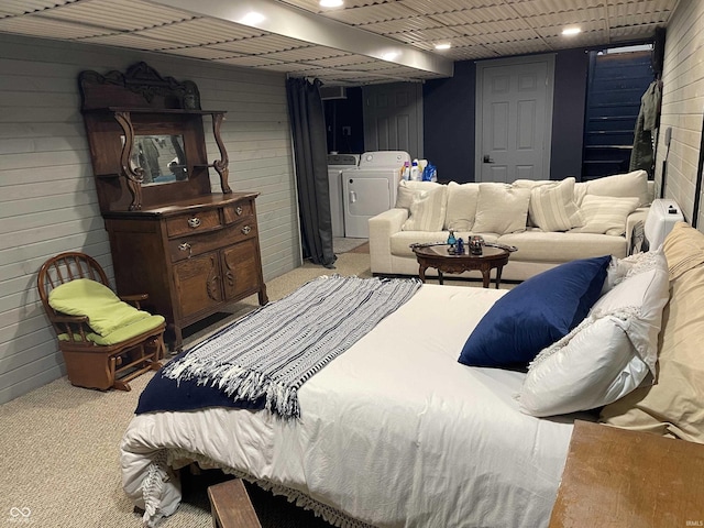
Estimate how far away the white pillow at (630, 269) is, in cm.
193.4
